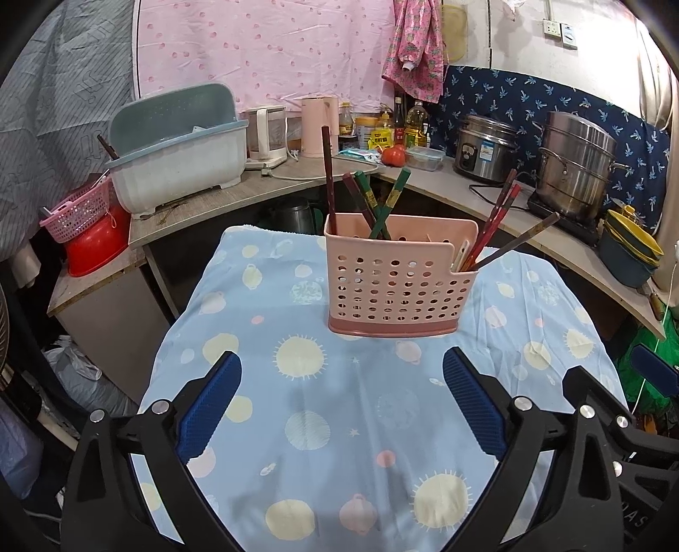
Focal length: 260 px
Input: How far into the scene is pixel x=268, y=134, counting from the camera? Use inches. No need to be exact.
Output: That's 30 in.
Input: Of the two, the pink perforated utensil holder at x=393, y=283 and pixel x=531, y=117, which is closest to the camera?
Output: The pink perforated utensil holder at x=393, y=283 is nearer the lens.
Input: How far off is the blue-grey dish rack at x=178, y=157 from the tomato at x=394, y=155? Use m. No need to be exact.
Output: 0.75 m or so.
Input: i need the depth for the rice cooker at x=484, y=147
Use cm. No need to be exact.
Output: The camera is 77 cm from the rice cooker at x=484, y=147.
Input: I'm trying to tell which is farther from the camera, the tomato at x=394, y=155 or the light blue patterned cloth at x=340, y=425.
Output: The tomato, by depth.
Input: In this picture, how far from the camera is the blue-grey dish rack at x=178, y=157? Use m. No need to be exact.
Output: Depth: 0.50 m.
